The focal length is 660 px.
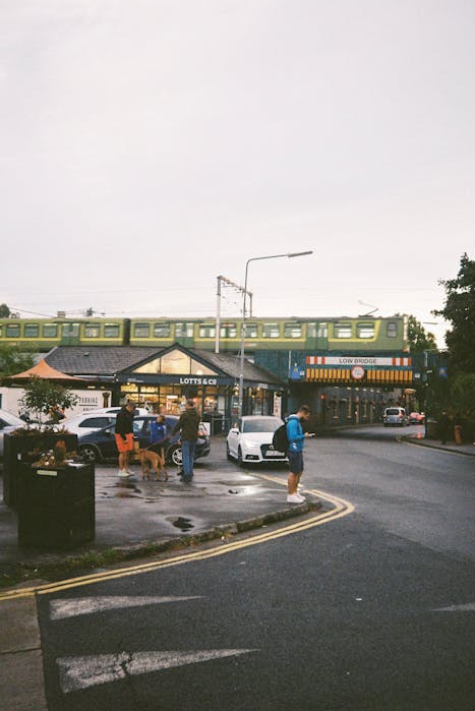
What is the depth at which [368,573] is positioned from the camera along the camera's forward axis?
7.09 m

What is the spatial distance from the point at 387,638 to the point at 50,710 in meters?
2.58

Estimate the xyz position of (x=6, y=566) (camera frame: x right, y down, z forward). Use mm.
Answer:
(-2438, 2224, 6961)

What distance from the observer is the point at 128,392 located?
3797cm

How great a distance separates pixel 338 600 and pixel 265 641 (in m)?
1.28

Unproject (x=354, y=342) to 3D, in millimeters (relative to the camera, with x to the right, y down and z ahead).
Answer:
(7452, -836, 41995)

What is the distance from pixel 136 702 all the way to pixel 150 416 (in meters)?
15.5

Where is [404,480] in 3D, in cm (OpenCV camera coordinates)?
(415, 311, 1638)

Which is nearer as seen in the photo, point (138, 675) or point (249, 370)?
point (138, 675)

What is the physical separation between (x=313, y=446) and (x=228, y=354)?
15678 mm

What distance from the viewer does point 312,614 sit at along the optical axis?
5.67 metres

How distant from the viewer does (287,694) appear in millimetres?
4111

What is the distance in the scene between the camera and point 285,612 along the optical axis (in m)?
5.71

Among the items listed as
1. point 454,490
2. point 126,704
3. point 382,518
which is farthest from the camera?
point 454,490

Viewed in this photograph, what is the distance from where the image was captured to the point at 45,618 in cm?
550

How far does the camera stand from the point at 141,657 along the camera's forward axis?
467cm

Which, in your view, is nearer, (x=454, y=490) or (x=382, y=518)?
(x=382, y=518)

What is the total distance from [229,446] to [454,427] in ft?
62.9

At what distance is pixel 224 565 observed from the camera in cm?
745

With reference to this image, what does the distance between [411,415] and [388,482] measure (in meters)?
66.5

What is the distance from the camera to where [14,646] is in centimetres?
485

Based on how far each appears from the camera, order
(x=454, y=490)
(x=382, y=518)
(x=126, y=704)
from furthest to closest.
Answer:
(x=454, y=490) > (x=382, y=518) > (x=126, y=704)

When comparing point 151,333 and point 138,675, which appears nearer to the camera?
point 138,675
